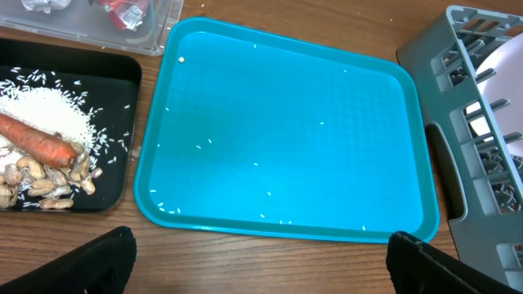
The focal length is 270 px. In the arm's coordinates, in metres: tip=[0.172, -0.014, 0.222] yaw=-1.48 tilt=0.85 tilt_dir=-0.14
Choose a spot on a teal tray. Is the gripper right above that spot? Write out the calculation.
Teal tray: at (285, 122)
Going straight down, the gripper lands at: (209, 246)
Offset right in the picture ≈ 0.094 m
Offset up in the picture ≈ 0.168 m
Picture right, in the arm's axes = (cos(yaw), sin(yaw)) = (cos(-1.48), sin(-1.48)) = (0.091, -0.996)
Picture up, in the arm's axes = (-sin(yaw), cos(yaw)) = (0.996, 0.091)
Move = offset right × picture right + offset up × picture up = 0.094 × (0.091, -0.996) + 0.168 × (0.996, 0.091) = (0.176, -0.078) m
Target = tip + move = (0.172, -0.014) + (0.176, -0.078) = (0.348, -0.092) m
Distance to move = √(0.176² + (-0.078)²) = 0.193 m
Lined up (within 0.02 m)? 0.193 ≥ 0.02, so no
